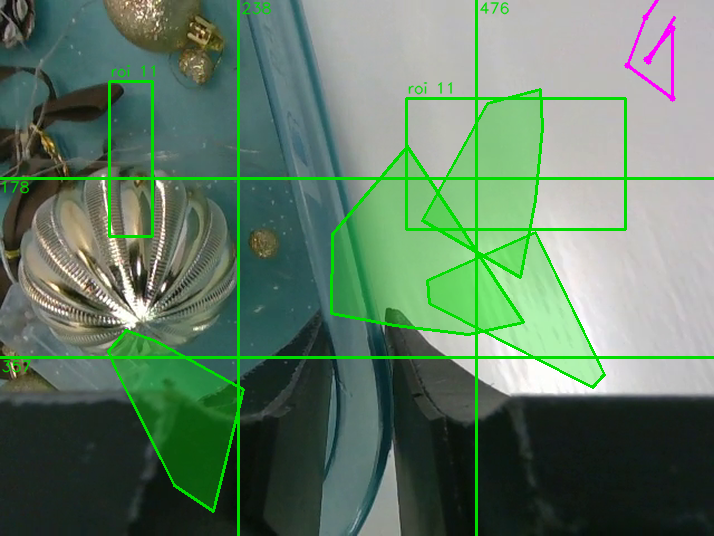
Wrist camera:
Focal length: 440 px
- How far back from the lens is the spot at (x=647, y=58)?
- roughly 0.187 m
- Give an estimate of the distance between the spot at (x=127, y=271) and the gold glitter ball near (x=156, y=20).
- roughly 0.111 m
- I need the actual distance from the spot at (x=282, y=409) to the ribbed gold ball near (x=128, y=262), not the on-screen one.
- roughly 0.114 m
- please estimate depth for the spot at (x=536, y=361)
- roughly 0.203 m
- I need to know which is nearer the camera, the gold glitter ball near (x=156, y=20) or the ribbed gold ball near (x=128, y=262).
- the ribbed gold ball
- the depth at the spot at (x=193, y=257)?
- roughly 0.160 m
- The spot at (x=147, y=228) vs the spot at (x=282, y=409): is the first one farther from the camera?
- yes
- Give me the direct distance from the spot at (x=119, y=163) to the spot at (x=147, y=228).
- roughly 0.084 m
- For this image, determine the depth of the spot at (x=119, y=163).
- roughly 0.220 m
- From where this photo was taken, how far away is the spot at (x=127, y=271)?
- roughly 0.155 m
